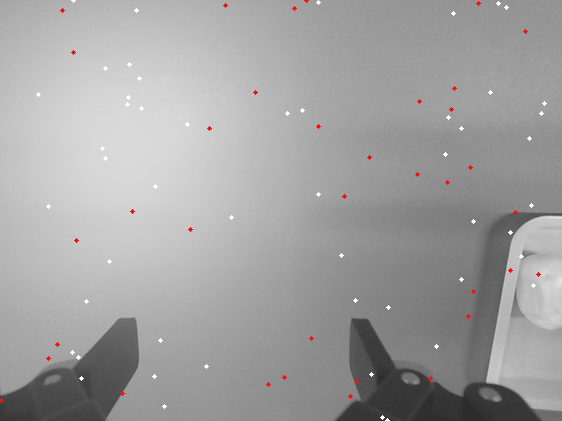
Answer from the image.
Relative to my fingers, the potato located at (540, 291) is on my right.
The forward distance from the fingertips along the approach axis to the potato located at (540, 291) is 23.5 centimetres.
